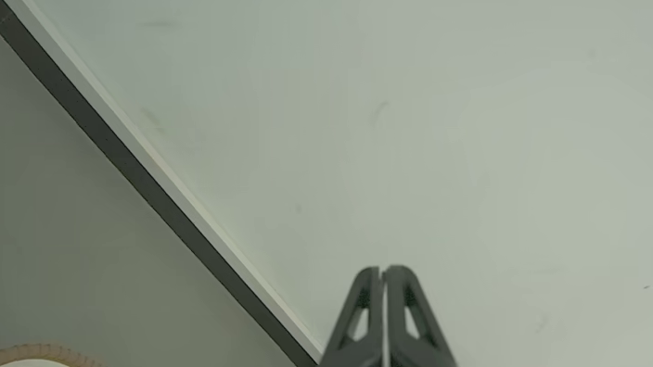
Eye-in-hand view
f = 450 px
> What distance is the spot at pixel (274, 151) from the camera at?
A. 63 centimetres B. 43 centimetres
A
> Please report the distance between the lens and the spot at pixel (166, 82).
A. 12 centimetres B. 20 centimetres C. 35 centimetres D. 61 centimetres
D
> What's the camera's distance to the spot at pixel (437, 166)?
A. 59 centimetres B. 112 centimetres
A
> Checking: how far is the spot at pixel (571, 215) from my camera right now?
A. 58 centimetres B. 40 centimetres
A
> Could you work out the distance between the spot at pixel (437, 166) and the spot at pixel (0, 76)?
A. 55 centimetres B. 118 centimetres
A
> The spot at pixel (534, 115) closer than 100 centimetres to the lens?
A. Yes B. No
A
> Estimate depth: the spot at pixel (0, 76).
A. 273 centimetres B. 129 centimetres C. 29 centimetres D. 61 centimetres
D
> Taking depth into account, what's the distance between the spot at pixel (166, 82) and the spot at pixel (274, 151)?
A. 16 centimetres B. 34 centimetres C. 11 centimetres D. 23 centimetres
A
